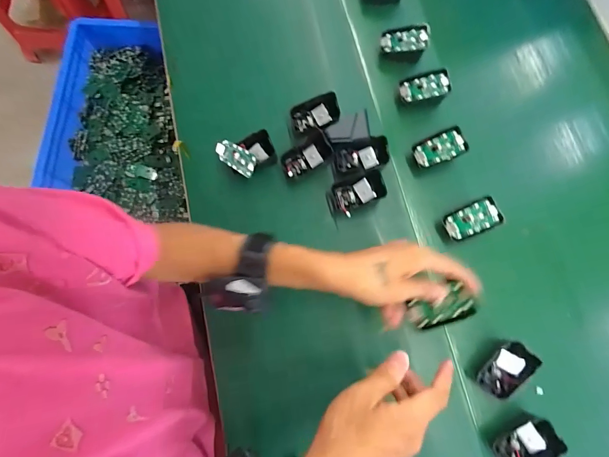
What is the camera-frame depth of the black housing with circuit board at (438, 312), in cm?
36.8
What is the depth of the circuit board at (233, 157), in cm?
46.1
